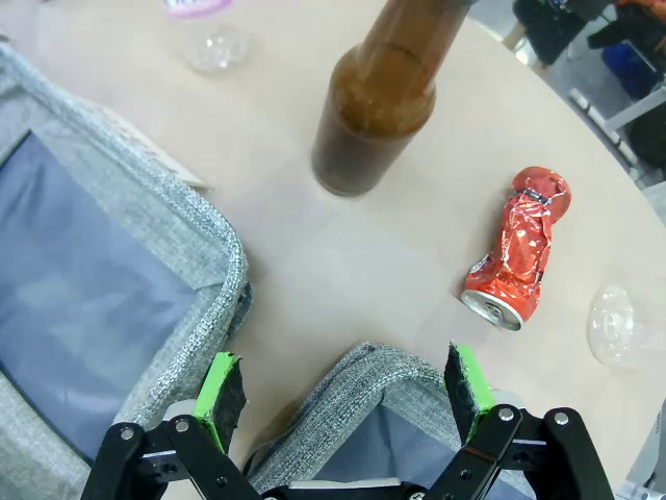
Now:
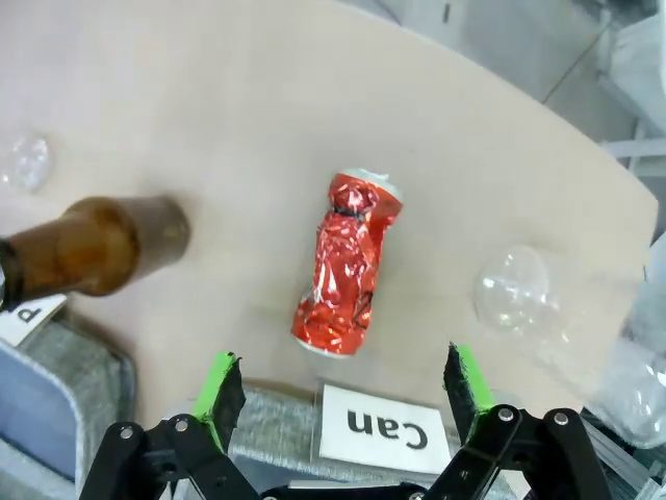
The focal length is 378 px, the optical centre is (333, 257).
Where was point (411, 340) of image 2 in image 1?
[539, 347]
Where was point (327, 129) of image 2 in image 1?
[506, 142]
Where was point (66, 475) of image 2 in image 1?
[50, 422]
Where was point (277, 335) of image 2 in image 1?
[431, 305]
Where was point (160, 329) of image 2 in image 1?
[306, 261]
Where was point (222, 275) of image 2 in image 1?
[397, 226]
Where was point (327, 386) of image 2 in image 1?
hidden
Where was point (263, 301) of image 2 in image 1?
[429, 265]
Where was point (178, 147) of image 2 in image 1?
hidden
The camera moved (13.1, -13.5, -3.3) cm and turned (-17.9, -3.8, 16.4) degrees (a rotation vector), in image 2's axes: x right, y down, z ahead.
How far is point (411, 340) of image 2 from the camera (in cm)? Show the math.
Match in image 1: (539, 347)
Lens distortion: too large to triangulate
Depth ≈ 30.8 cm
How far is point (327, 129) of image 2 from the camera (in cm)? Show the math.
Match in image 1: (506, 142)
Lens distortion: too large to triangulate
Depth ≈ 27.9 cm
